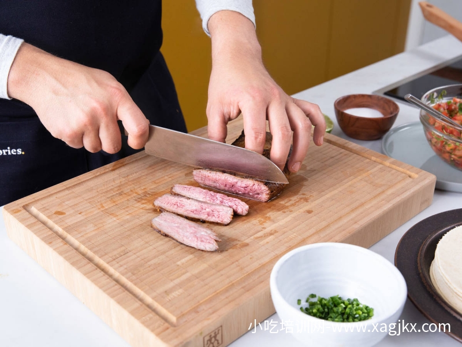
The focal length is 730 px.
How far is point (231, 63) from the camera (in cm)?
89.6
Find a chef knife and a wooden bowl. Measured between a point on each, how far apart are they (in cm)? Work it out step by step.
Chef knife: at (209, 154), depth ≈ 86.5 cm
Wooden bowl: at (365, 122), depth ≈ 98.0 cm
Gap across the image ≈ 21.1 cm
Depth gap = 98.0 - 86.5 = 11.5 cm
Straight-line distance = √(gap across the image² + depth gap²) = √(21.1² + 11.5²) = 24.0 cm
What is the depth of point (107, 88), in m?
0.81
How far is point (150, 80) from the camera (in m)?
1.07
